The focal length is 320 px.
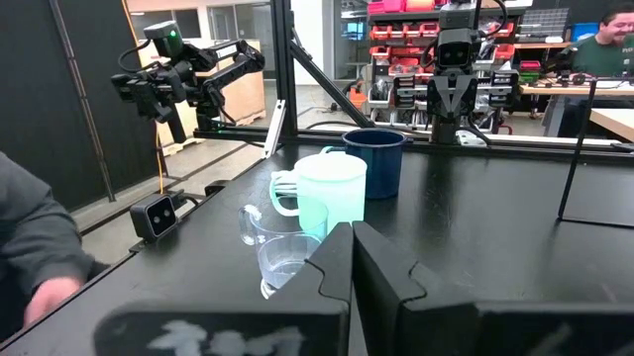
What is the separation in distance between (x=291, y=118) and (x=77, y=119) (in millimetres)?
2063

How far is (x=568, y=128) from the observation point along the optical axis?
2.309 m

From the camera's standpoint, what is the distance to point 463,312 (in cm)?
3.5

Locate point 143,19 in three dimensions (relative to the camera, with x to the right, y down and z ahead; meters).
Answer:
(-1.840, -1.677, 3.317)

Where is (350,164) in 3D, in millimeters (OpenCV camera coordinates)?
(38, -19, 401)

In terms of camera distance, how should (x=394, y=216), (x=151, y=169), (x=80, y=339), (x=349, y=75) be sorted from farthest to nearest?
(x=349, y=75), (x=151, y=169), (x=394, y=216), (x=80, y=339)

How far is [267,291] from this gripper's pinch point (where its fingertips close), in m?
0.233

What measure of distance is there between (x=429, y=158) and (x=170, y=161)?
3.007 m

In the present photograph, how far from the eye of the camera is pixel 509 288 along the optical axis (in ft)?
1.047

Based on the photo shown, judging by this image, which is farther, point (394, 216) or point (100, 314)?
point (394, 216)

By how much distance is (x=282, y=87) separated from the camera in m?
0.743

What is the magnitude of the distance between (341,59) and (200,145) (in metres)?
2.283

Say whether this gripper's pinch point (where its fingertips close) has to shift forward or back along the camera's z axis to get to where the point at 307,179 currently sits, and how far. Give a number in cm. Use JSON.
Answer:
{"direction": "forward", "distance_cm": 26.0}

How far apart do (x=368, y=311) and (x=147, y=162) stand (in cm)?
296.4

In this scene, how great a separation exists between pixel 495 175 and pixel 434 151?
0.146m

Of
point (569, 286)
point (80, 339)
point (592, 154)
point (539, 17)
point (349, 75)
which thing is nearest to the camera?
point (80, 339)

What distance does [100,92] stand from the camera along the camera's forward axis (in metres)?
2.233

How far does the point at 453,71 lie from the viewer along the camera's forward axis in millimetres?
504

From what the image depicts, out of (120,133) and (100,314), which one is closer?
(100,314)

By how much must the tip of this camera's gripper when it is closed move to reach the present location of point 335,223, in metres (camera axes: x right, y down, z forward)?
(0.009, 0.036, 0.282)

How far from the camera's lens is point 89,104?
2171 mm

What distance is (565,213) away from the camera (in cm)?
44.8

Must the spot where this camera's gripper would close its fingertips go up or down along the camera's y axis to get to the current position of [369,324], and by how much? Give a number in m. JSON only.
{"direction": "down", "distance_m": 0.018}

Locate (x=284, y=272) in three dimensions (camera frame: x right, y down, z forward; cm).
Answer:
(-3.3, 8.8, 30.3)

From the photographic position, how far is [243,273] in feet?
1.154

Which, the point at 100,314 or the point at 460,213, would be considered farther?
the point at 460,213

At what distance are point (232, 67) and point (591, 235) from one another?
826 millimetres
